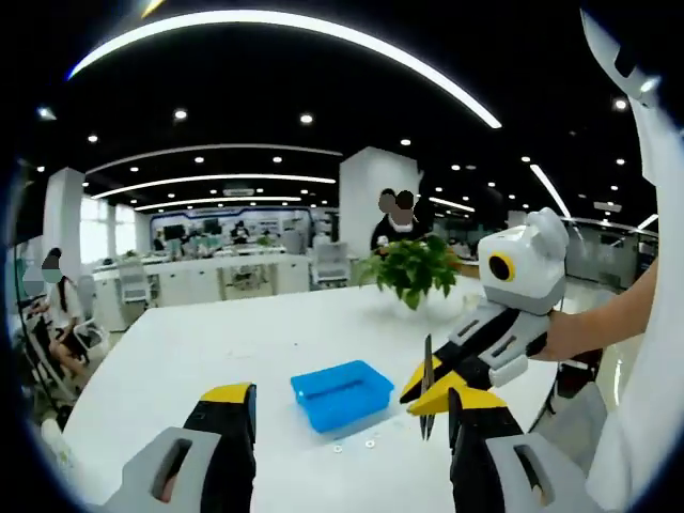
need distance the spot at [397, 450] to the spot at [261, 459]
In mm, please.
214 millimetres.

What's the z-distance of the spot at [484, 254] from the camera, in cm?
16.4 centimetres.

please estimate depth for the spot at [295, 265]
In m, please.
2.811 metres.

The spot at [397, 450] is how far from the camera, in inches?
10.9 inches.

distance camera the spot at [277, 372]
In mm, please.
488 millimetres.

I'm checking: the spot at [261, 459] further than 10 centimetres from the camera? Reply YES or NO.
YES.

